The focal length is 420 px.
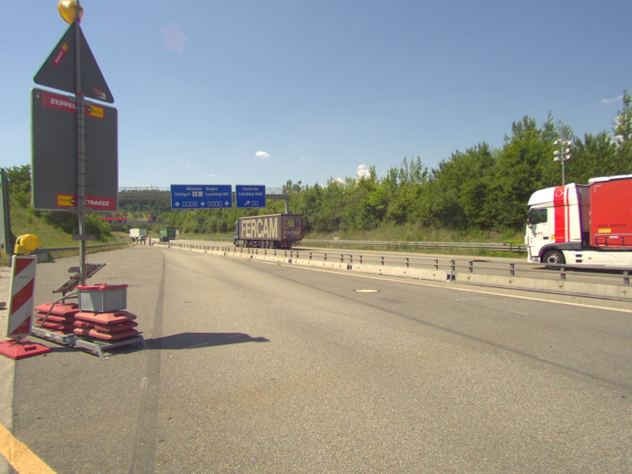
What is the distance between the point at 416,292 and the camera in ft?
38.0

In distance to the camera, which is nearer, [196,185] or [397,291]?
[397,291]

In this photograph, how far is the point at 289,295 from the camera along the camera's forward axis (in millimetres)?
10640

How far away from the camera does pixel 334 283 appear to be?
1393 cm

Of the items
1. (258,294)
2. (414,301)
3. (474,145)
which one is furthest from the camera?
(474,145)

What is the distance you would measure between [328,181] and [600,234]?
171ft

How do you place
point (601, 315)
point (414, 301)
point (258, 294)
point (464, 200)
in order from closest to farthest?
point (601, 315)
point (414, 301)
point (258, 294)
point (464, 200)

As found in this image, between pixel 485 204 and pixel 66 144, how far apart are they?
3850 centimetres

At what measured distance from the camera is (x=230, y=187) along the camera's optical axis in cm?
6355

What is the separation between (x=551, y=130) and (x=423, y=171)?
15375 millimetres

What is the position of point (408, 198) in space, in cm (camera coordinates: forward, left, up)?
(5122, -1097, 452)

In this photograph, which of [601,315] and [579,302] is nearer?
[601,315]

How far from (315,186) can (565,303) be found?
60331 mm

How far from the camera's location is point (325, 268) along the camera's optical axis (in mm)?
21071

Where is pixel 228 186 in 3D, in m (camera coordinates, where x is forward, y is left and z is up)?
(63.31, 13.52, 7.58)

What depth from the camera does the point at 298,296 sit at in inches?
417

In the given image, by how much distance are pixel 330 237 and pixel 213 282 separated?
47.8m

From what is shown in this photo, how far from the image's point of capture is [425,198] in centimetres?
4860

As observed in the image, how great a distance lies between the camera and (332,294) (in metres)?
10.8

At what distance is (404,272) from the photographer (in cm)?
1734

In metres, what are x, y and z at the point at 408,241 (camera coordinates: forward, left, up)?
(41.25, -8.85, -0.38)

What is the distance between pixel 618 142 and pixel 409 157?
25.1 meters

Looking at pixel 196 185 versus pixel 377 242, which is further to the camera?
pixel 196 185
